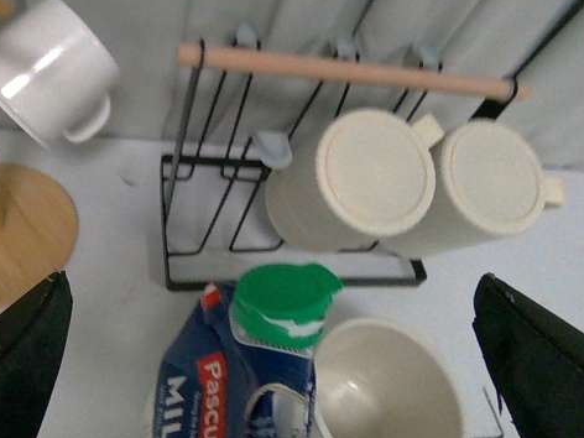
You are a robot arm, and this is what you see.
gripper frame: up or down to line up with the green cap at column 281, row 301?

down

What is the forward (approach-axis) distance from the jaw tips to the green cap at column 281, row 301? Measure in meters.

approximately 0.038 meters

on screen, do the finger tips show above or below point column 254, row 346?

above

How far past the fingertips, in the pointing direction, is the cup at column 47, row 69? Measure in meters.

approximately 0.193 meters

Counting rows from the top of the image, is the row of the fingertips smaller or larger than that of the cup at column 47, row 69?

larger

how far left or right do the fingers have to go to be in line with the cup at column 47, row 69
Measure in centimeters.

left by 10.5 centimeters

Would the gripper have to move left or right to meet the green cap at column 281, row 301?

right

